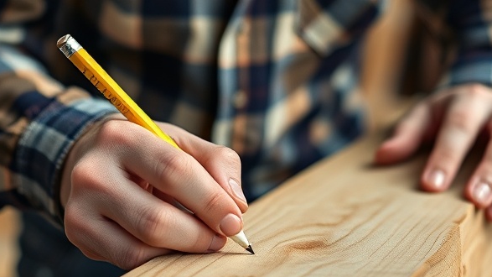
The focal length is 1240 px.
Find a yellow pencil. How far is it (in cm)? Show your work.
Position in the image: (120, 100)
Opposite edges: (63, 38), (252, 253)
Size in pixels = sqrt((252 - 63)^2 + (253 - 38)^2) = 286 px
Actual size ≈ 15.5 cm
Depth = focal length * actual size / size in pixels = 1240 * 15.5 / 286 = 67.2 cm
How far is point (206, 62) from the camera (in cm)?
89.7
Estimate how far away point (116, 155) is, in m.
0.670
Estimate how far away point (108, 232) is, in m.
0.672
